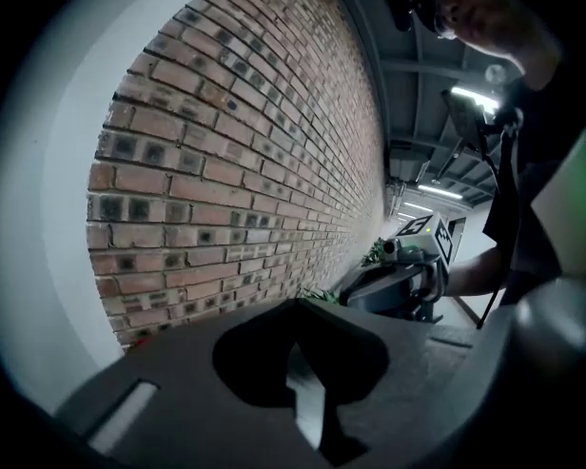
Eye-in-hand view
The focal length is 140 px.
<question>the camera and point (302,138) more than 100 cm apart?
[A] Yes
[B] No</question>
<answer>B</answer>
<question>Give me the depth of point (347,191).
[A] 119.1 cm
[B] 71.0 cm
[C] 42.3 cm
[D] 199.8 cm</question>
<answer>A</answer>
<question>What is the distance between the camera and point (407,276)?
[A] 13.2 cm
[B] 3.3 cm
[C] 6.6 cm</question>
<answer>A</answer>
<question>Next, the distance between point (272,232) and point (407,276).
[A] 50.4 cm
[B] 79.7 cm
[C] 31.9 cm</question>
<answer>A</answer>
